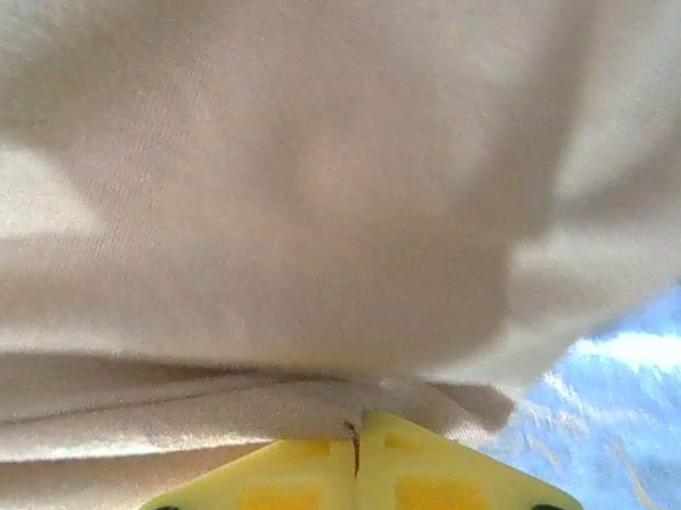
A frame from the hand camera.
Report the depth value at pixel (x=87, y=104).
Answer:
It's about 10.4 cm away.
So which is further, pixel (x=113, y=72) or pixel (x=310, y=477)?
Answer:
I think pixel (x=113, y=72).
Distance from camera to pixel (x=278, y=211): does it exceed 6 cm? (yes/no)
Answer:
yes
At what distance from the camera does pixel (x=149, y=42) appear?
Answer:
About 9.8 cm from the camera.
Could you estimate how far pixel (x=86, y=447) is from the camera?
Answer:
That's 10.1 cm.
